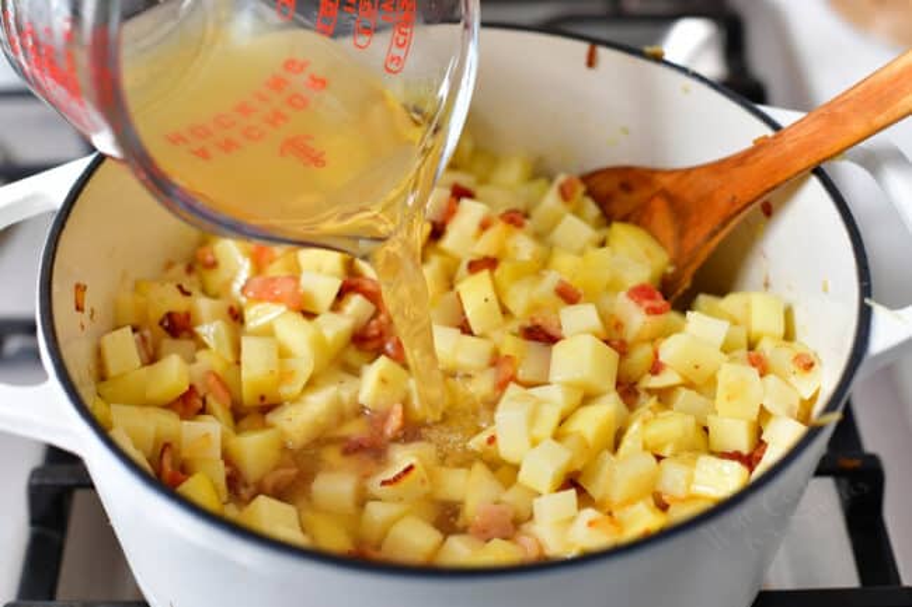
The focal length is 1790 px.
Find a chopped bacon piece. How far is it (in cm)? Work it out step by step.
Location: (275, 290)
Opposite edges: (244, 285), (302, 296)
Span in pixels = √((302 - 244)² + (296 - 285)²) = 59 px
Real span ≈ 2.1 cm
Distance = focal length · real span / span in pixels = 1790 · 2.1 / 59 = 63.7 cm
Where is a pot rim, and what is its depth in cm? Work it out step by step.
Location: (481, 574)
Opposite edges: (89, 422), (869, 332)
Span in pixels = √((869 - 89)² + (422 - 332)²) = 785 px
Real span ≈ 21.5 cm
Distance = focal length · real span / span in pixels = 1790 · 21.5 / 785 = 49.0 cm
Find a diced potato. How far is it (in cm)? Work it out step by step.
Location: (307, 415)
Opposite edges: (281, 431), (340, 397)
Span in pixels = √((340 - 281)² + (431 - 397)²) = 68 px
Real span ≈ 2.3 cm
Distance = focal length · real span / span in pixels = 1790 · 2.3 / 68 = 60.5 cm
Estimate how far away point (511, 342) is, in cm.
62.7
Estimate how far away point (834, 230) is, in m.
0.589
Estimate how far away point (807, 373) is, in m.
0.597
